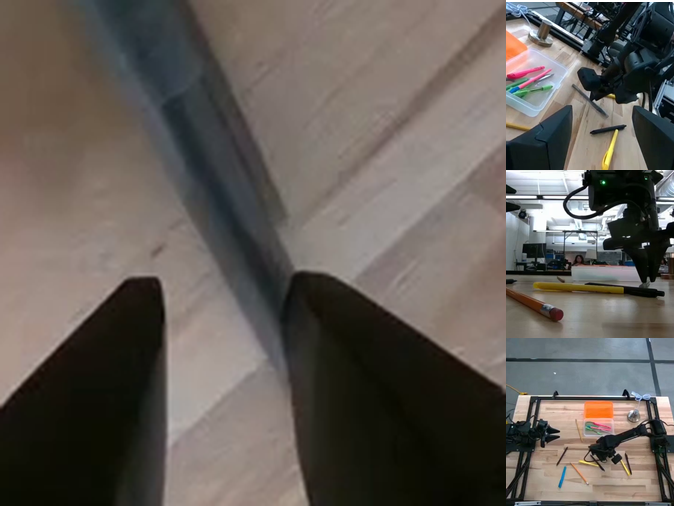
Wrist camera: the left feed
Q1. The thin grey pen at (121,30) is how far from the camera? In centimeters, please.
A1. I'd estimate 10.0 cm.

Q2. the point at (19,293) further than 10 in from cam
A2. No.

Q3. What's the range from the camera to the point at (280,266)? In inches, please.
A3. Approximately 4.7 in.

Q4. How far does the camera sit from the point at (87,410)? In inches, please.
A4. Roughly 2.8 in.

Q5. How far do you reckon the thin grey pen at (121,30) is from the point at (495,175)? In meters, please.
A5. Close to 0.047 m.

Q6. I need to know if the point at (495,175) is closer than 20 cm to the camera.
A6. Yes.

